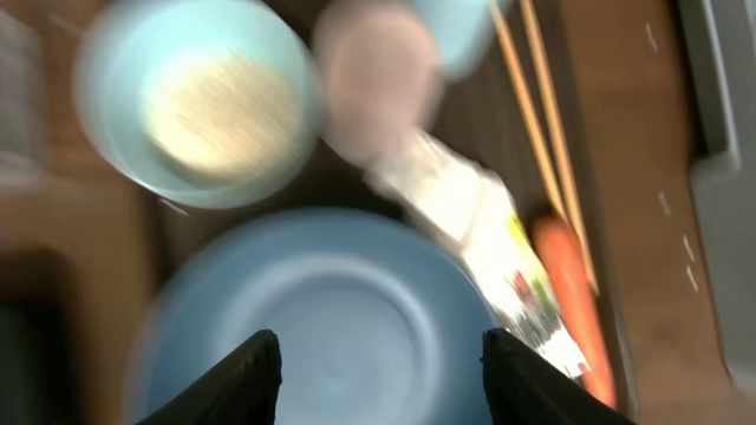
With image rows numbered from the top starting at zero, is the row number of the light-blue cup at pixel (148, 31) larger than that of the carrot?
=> no
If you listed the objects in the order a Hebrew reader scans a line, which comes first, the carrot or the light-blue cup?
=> the carrot
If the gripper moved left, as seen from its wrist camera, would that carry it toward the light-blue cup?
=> yes
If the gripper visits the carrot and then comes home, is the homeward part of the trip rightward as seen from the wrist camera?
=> no
